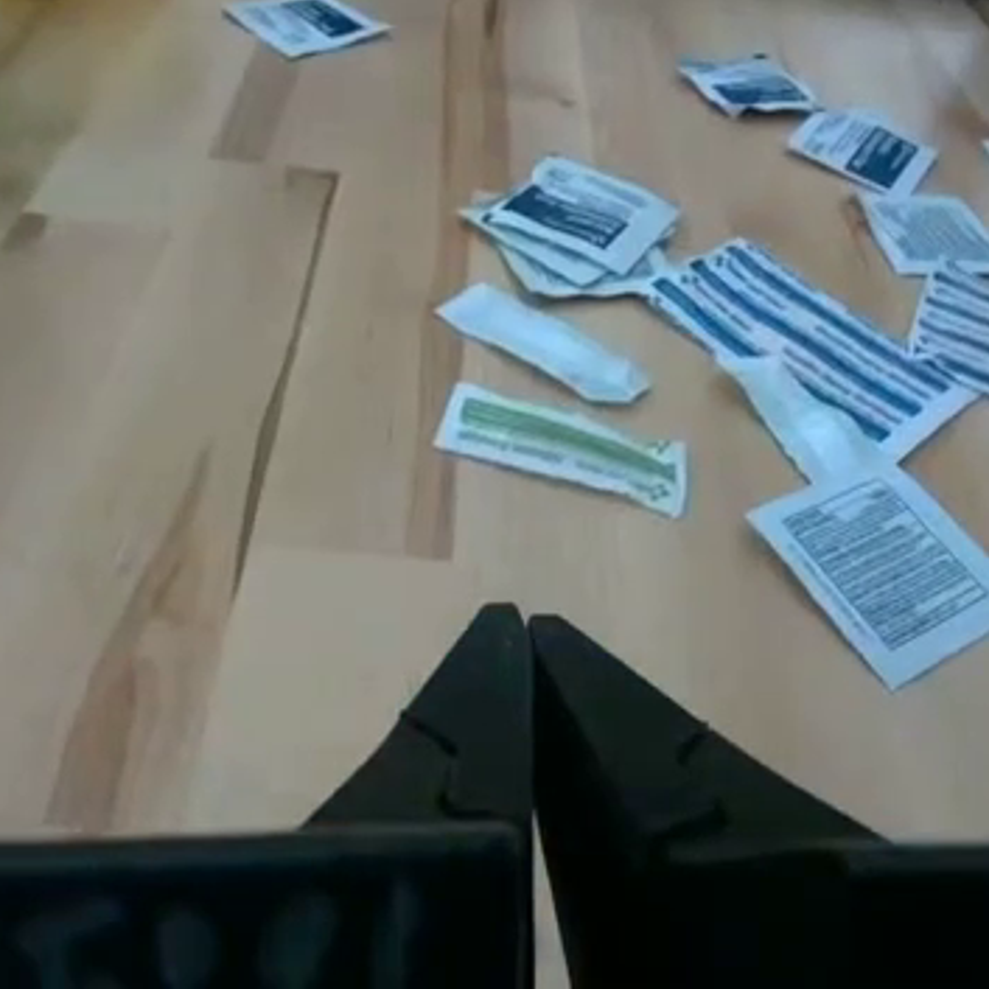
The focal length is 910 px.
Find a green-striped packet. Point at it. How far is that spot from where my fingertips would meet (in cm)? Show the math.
Where the fingertips would meet: at (537, 651), depth ≈ 11.0 cm
Green-striped packet: at (530, 438), depth ≈ 22.3 cm
Forward = object depth − fingertip depth = 22.3 − 11.0 = 11.3 cm
Right of the fingertips ≈ 0.9 cm
Down from the fingertips ≈ -3.2 cm
Total distance = √(forward² + right² + down²) = √(11.3² + 0.9² + (-3.2)²) = 11.8 cm
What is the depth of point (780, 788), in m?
0.065
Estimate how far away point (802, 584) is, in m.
0.203
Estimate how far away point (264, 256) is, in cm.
26.1
